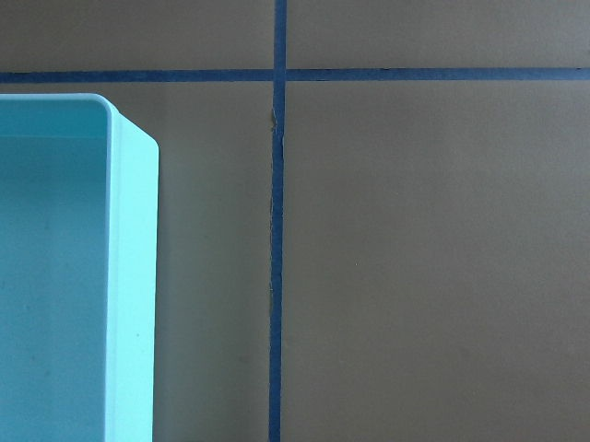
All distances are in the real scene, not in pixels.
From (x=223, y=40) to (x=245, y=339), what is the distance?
0.261 metres

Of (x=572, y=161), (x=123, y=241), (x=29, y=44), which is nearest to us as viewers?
(x=123, y=241)

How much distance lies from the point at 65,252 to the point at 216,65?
0.694ft

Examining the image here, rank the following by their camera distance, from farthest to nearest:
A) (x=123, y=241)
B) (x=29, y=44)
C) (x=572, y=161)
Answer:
(x=29, y=44), (x=572, y=161), (x=123, y=241)

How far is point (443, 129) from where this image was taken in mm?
362

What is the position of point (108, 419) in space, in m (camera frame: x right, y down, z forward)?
(-0.120, 0.128, 0.271)

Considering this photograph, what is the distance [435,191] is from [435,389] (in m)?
0.170

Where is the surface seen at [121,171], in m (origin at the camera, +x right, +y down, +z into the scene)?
(-0.117, -0.032, 0.284)

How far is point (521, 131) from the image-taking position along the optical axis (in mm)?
359

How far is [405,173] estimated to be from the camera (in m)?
0.364

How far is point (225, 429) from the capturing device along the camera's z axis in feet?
1.224

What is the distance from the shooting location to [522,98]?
1.177 ft

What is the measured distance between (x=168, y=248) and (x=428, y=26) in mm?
294

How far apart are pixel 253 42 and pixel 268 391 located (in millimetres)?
304

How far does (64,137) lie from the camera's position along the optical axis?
0.375 metres

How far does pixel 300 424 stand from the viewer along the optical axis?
1.213ft

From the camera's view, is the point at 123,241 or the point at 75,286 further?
the point at 75,286

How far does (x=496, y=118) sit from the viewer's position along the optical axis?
36.0 cm

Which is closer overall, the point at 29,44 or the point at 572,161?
the point at 572,161

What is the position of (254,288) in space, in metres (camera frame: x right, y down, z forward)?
(-0.036, 0.060, 0.371)

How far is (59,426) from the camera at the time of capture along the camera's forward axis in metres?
0.379

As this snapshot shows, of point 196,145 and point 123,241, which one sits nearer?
point 123,241

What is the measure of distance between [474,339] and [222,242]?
0.757 ft
